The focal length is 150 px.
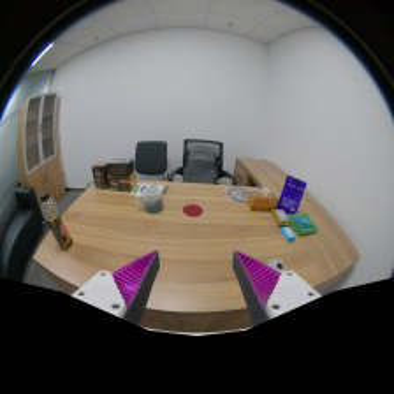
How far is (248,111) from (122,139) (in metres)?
1.696

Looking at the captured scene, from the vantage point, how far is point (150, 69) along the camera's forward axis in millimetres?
1333

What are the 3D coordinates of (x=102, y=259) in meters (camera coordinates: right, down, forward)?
(-0.314, 0.209, 0.402)

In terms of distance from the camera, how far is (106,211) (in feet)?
2.035

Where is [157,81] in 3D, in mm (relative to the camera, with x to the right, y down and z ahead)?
(-497, -1401, 1438)

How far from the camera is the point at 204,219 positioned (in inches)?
25.76

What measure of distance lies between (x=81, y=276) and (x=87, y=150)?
2156mm

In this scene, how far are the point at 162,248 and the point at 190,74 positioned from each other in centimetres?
189.6

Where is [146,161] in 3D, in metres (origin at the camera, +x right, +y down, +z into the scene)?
(-0.582, -0.401, 1.654)

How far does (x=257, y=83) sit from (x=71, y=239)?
2.328 m

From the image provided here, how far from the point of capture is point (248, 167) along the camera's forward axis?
1.356 m

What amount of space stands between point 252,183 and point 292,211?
2.225 ft

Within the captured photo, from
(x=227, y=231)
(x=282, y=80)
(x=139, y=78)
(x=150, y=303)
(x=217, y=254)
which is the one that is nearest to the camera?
(x=150, y=303)

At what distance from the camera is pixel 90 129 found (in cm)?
162.1

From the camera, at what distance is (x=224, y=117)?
1.714m

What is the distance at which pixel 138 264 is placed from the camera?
0.384 feet

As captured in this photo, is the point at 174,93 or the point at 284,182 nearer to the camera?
the point at 284,182

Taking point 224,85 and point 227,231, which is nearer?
point 227,231

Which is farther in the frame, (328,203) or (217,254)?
(328,203)

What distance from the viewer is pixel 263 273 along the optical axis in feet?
0.335

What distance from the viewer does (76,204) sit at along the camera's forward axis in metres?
0.626

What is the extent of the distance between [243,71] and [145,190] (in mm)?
1927

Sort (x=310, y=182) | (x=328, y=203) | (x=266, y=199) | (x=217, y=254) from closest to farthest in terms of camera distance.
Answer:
(x=217, y=254), (x=266, y=199), (x=328, y=203), (x=310, y=182)
